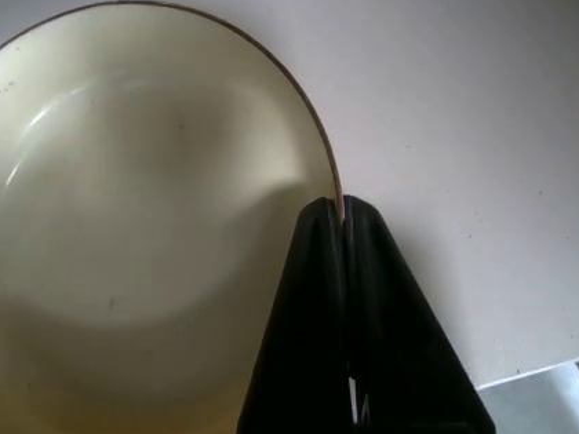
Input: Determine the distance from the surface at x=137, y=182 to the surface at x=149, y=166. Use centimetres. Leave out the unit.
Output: 0.8
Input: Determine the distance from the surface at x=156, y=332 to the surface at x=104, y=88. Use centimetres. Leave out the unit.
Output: 9.3
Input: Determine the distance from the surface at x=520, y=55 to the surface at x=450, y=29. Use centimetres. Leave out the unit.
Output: 2.7
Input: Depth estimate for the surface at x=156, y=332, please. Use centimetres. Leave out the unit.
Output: 16.5
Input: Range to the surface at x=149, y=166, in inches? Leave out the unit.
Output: 6.9
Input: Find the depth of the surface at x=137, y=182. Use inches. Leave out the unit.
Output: 6.9
